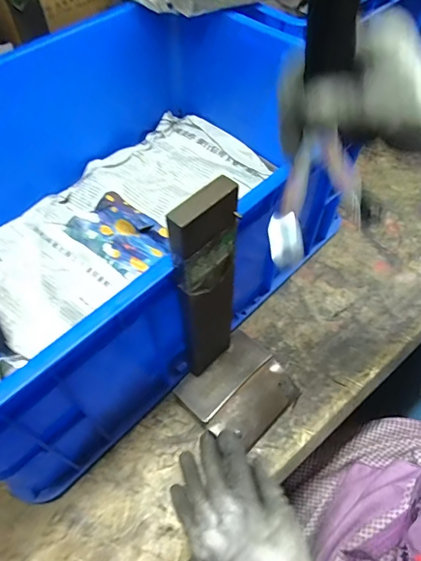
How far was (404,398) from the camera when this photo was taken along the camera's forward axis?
47.97 inches

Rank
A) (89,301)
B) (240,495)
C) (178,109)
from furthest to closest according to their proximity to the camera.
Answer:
1. (178,109)
2. (89,301)
3. (240,495)

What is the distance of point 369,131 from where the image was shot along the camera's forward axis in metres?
0.25

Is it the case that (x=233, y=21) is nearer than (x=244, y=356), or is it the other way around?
(x=244, y=356)

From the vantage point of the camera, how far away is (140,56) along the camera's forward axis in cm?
59.9

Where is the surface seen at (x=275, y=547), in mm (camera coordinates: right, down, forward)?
(51, 211, 325)

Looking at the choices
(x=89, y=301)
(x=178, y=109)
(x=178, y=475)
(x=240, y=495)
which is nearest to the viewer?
(x=240, y=495)

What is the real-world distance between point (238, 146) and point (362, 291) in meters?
0.28

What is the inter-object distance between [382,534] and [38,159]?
629 millimetres

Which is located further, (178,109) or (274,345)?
(178,109)

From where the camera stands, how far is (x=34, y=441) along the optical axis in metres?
0.30

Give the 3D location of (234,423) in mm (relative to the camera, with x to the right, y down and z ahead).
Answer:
(23, 139, 398)

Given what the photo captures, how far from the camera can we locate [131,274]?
0.49 meters

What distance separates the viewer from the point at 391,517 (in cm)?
40.1

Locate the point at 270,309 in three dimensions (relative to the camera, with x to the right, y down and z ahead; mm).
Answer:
(74, 36, 502)

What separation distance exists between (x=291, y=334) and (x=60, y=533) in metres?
0.30

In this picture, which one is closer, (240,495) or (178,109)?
(240,495)

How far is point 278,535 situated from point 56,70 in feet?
2.00

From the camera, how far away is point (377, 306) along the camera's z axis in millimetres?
500

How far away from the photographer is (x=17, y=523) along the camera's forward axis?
1.241 ft

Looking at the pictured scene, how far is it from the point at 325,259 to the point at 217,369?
0.23 metres

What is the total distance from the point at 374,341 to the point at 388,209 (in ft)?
0.72

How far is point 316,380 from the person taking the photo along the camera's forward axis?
1.478 feet
